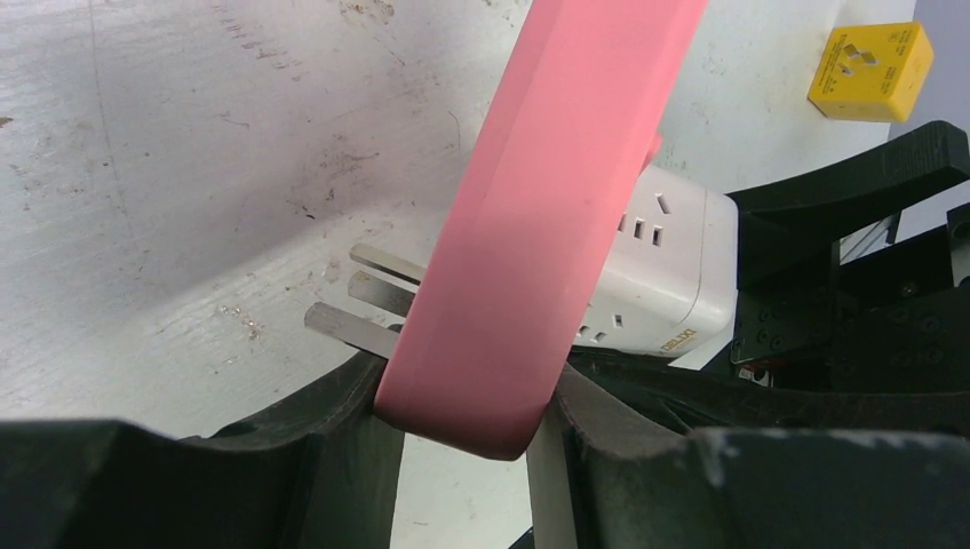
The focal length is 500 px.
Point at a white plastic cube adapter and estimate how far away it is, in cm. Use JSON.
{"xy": [665, 297], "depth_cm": 14.7}
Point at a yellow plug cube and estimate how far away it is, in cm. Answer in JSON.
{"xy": [877, 60], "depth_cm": 38.2}
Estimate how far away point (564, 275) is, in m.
0.094
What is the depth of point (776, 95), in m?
0.386
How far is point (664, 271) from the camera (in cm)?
14.9
